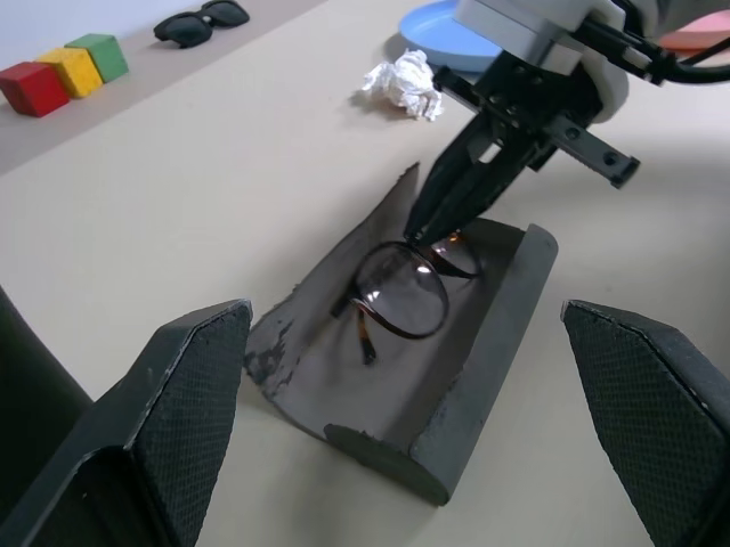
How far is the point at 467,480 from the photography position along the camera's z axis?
178mm

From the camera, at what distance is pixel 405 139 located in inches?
14.47

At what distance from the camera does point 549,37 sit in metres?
0.171

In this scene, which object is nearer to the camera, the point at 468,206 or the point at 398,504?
the point at 398,504

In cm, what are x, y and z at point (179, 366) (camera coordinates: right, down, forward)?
(-2.8, 1.3, 6.7)

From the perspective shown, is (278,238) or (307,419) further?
(278,238)

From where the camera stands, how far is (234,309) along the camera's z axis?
0.092 metres

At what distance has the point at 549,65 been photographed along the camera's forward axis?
184 mm

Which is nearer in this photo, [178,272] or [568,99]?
[568,99]

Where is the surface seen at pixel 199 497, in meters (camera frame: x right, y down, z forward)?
(-0.027, 0.035, 0.071)

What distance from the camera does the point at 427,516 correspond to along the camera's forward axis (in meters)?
0.170

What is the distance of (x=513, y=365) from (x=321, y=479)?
0.335 ft

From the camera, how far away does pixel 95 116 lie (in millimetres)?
444

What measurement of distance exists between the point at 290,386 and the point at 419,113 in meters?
0.276

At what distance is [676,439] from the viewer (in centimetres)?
6.5

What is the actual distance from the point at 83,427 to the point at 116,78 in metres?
0.577

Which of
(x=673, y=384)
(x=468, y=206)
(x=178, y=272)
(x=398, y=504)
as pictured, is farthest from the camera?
(x=178, y=272)

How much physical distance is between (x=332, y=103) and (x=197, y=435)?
0.398 meters

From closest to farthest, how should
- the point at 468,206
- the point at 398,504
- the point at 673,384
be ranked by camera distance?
the point at 673,384 → the point at 398,504 → the point at 468,206

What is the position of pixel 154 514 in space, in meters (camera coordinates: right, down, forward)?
(-0.029, 0.032, 0.060)

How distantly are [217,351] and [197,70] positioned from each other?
0.525 metres

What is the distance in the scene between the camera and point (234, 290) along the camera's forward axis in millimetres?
258

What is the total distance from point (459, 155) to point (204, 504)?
0.636 feet
